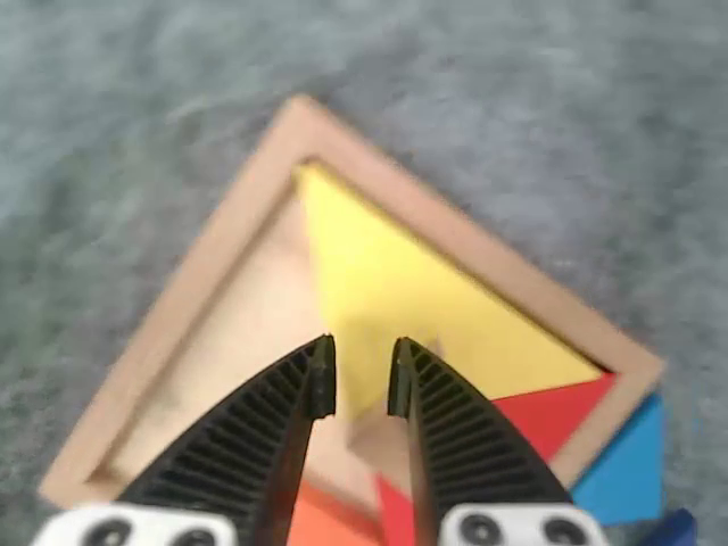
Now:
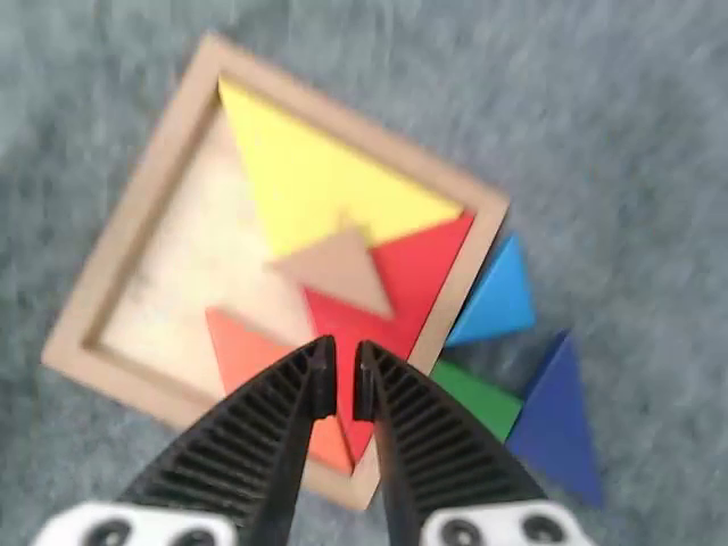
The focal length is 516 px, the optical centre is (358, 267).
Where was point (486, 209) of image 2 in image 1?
[631, 370]
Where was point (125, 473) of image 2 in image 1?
out of view
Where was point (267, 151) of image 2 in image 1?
[352, 264]
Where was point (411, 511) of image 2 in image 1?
on the gripper
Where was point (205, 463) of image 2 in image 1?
on the gripper
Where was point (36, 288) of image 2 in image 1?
[37, 396]
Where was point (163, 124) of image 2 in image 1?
[217, 213]
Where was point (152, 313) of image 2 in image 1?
hidden
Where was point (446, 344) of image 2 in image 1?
hidden
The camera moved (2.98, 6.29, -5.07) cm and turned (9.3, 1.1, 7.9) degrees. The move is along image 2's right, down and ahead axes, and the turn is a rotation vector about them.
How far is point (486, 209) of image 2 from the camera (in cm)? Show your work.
Same point in image 1: (631, 370)
Lens distortion: small
Corrected for the turn = (631, 370) rotated by (-9.3, -1.1, -7.9) degrees = (647, 419)
Parallax in y = 419 - 209 = 210 px
Pixels from centre = 419 - 267 = 152 px
Depth = (focal length * move down - pixels from centre * move ahead) / parallax = (516 * 6.29 - 152 * (-5.07)) / 210 = (3245.64 - (-770.64)) / 210 = 4016.28 / 210 = 19.1 cm
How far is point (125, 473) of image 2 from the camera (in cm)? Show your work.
Same point in image 1: out of view, so can't triangulate
Estimated depth ≈ 18.5 cm
